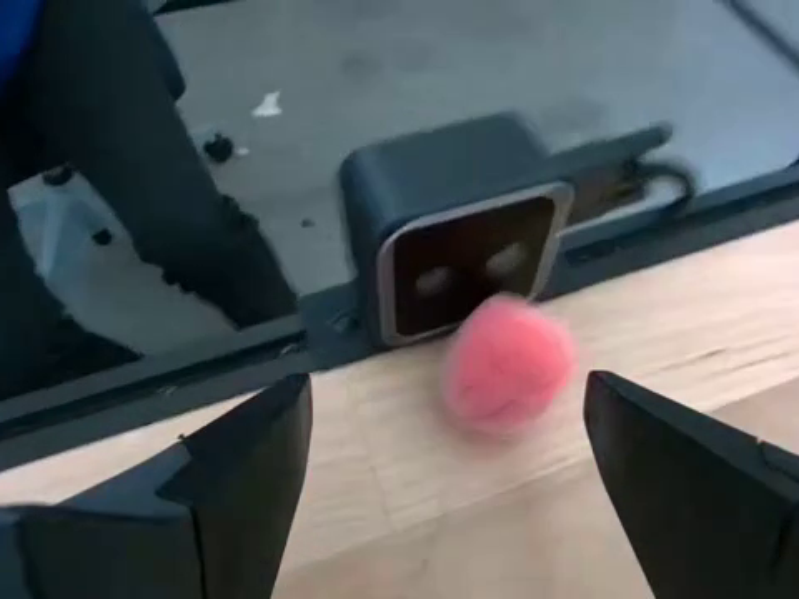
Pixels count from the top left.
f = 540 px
The physical width of the pink ball near column 513, row 360 comes out to 26mm.
The distance between the lens and the pink ball near column 513, row 360 is 121mm.
